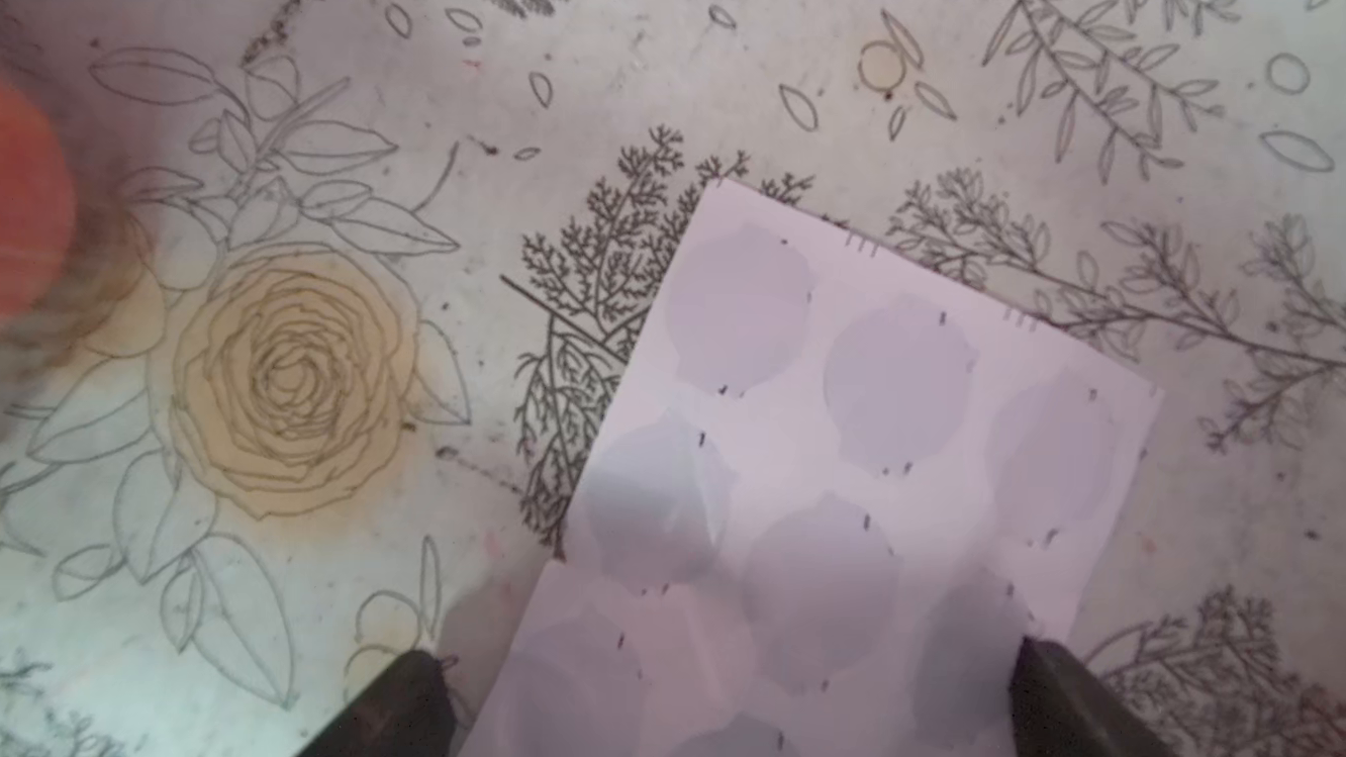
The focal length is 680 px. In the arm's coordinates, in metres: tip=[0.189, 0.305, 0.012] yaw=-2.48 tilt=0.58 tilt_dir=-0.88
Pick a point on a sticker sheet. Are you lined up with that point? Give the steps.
Sticker sheet: at (814, 496)
Where the gripper would land: (729, 679)
Error right in the picture ≈ 0.012 m
Error up in the picture ≈ 0.025 m
Picture right, in the arm's axes = (cos(yaw), sin(yaw)) = (cos(-2.48), sin(-2.48)) = (-0.789, -0.614)
Picture up, in the arm's axes = (-sin(yaw), cos(yaw)) = (0.614, -0.789)
Move = error right × picture right + error up × picture up = 0.012 × (-0.789, -0.614) + 0.025 × (0.614, -0.789) = (0.006, -0.027) m
Goal = tip + move = (0.189, 0.305) + (0.006, -0.027) = (0.195, 0.278) m
Distance to move = √(0.006² + (-0.027)²) = 0.028 m
Lined up (within 0.02 m)? 0.028 ≥ 0.02, so no
